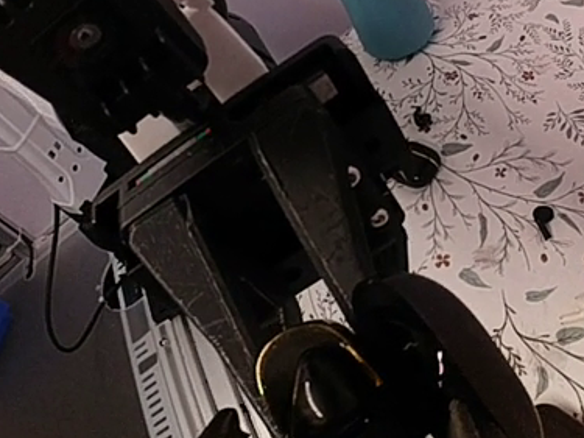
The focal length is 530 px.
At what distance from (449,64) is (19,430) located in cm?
71.3

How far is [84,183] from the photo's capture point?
0.487m

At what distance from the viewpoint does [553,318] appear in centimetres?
38.0

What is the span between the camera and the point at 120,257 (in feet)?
0.555

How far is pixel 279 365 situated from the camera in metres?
0.104

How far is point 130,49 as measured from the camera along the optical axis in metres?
0.108

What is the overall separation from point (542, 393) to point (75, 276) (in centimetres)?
60.5

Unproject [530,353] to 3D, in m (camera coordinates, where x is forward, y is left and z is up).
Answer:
(0.376, -0.182, -0.108)

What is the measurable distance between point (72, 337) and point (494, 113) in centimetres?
57.7

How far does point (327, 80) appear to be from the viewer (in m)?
0.156

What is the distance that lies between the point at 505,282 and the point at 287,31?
501 mm

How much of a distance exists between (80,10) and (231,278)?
0.074m

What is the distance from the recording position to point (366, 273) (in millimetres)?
120

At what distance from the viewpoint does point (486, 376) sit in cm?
8.7

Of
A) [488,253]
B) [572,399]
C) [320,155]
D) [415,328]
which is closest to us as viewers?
[415,328]

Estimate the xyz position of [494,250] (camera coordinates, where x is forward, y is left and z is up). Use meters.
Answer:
(0.437, -0.174, -0.029)

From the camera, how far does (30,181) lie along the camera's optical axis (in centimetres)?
74.8

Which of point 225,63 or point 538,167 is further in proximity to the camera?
point 538,167

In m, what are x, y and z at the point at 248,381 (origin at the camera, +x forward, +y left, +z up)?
(0.121, 0.011, -0.038)

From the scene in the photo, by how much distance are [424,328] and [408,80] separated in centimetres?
55.0

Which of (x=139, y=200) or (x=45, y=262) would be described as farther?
(x=45, y=262)

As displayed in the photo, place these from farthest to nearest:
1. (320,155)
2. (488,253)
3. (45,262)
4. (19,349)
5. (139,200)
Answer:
(45,262)
(19,349)
(488,253)
(139,200)
(320,155)

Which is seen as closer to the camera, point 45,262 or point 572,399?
point 572,399
